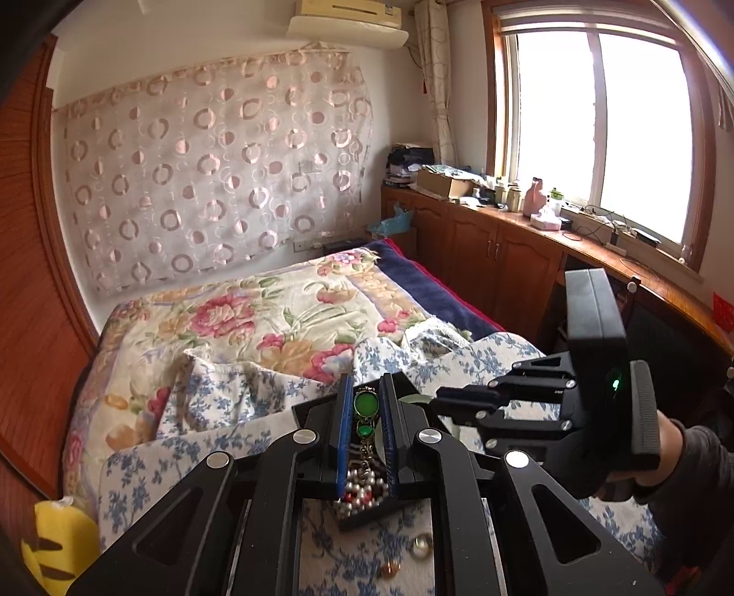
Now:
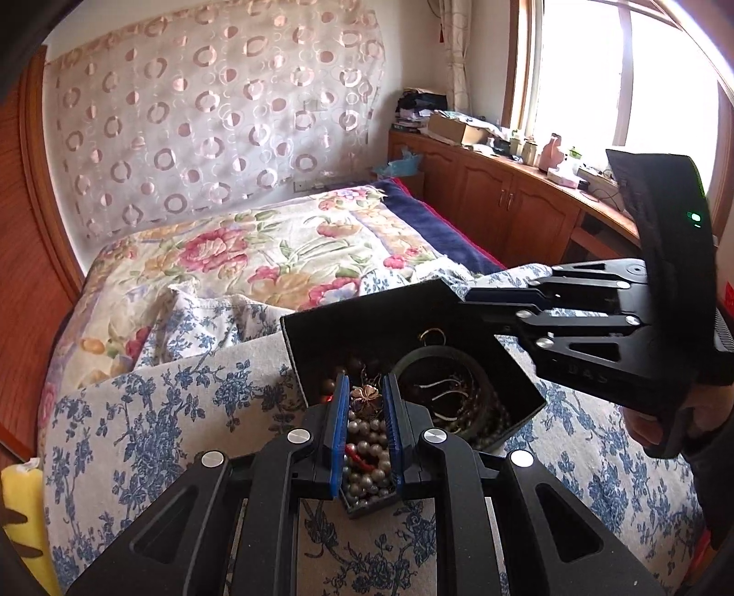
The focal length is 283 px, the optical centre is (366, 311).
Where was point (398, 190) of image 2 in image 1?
[390, 251]
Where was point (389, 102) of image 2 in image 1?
[379, 159]
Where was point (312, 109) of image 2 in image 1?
[307, 171]
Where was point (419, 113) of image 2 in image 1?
[408, 169]
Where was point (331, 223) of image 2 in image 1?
[329, 289]
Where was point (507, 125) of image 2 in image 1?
[491, 173]
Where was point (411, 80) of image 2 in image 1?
[399, 134]
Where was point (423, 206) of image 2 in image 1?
[414, 266]
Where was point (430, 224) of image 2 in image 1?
[420, 285]
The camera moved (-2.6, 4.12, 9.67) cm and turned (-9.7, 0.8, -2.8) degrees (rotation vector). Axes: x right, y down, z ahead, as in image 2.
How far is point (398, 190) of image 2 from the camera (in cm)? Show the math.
In image 1: (390, 251)
Lens distortion: too large to triangulate
Depth by eye ≈ 125.8 cm
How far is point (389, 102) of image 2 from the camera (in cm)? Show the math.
In image 1: (379, 159)
Lens distortion: too large to triangulate
Depth by eye ≈ 167.6 cm
